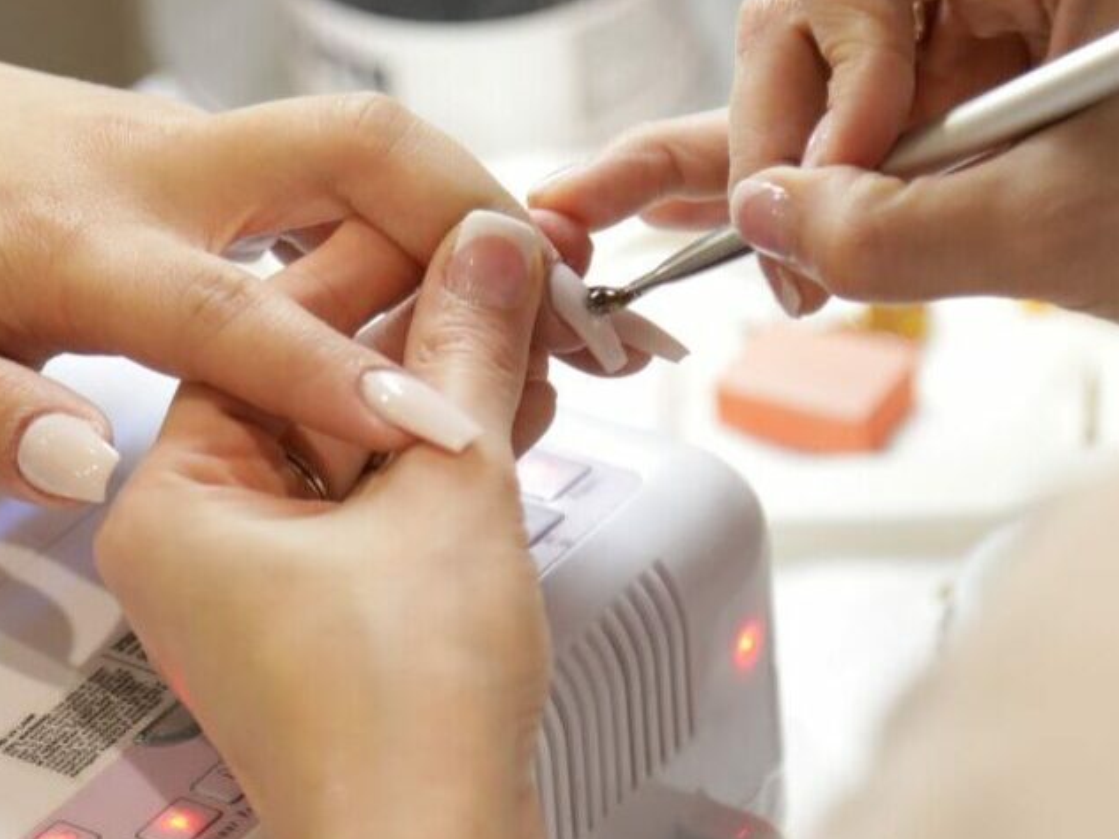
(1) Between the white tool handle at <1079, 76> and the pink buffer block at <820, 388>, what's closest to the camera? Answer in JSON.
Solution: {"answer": "white tool handle"}
